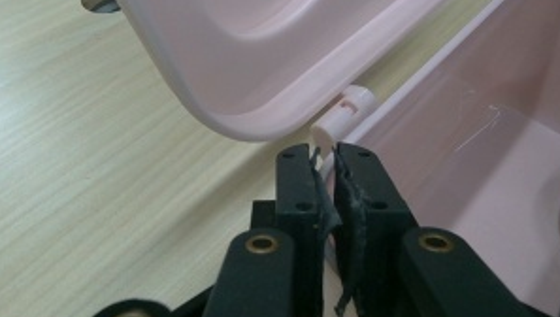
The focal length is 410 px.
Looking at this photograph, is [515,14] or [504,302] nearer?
[504,302]

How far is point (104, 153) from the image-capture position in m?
0.264

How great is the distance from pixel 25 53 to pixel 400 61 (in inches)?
11.33

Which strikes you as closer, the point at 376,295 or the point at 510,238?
the point at 376,295

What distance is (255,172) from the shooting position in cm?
25.4

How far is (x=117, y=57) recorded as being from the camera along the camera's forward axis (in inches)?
12.29

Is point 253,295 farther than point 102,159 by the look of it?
No

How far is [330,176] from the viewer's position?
4.19 inches

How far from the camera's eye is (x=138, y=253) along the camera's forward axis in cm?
22.7

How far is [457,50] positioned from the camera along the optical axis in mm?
151

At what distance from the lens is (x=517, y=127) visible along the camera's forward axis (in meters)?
0.259

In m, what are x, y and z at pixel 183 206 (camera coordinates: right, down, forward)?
(-0.056, 0.028, 0.243)

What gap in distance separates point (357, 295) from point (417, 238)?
0.020 meters

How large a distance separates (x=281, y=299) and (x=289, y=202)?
0.026 m

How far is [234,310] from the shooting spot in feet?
0.188

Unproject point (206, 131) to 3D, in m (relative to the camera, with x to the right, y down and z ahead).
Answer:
(-0.048, -0.018, 0.272)

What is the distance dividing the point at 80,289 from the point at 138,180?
68mm
